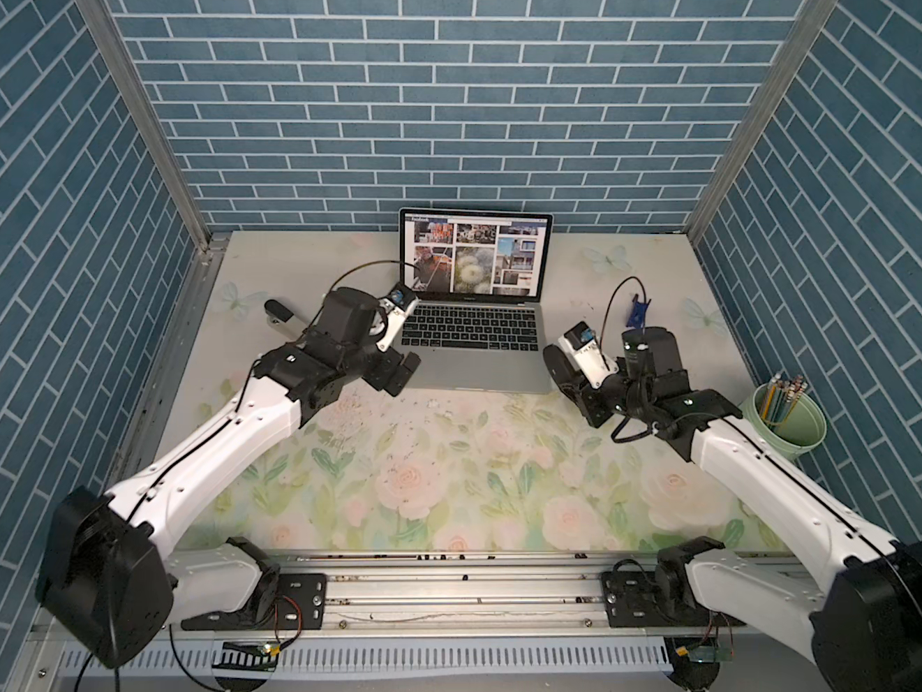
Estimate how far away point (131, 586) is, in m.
0.385
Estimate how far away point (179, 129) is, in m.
1.046
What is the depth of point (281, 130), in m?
1.049
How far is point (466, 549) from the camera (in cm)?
80.8
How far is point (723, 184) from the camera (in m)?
1.141
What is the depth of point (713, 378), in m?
1.012
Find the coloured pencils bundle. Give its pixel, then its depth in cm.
(782, 394), 78.1 cm
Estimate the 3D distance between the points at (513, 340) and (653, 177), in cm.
48.9
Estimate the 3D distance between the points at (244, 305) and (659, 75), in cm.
94.1
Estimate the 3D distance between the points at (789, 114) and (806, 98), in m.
0.042
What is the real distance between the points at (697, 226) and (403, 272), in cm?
72.6
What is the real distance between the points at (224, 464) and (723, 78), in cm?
104.8
